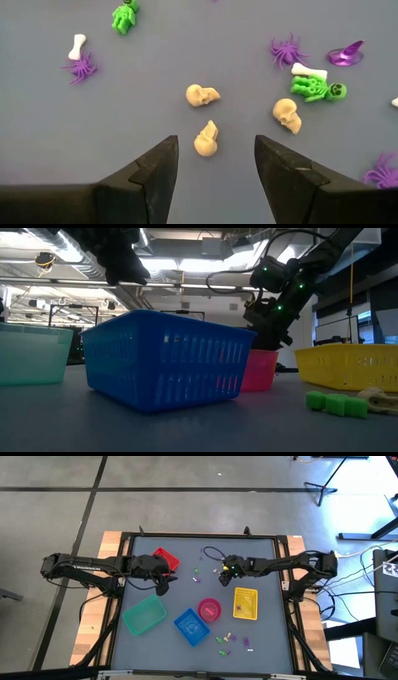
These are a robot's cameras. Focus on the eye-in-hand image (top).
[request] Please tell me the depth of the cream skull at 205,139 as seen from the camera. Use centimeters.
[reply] The camera is 14.0 cm from the cream skull at 205,139.
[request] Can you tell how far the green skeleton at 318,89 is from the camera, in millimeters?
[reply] Its depth is about 141 mm.
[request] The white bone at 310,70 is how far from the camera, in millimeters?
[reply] Around 149 mm.
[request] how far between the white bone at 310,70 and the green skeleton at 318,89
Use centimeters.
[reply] Around 1.7 cm, point to point.
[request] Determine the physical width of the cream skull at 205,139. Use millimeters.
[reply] Around 15 mm, I'd say.
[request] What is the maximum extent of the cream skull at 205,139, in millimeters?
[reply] It's about 21 mm long.
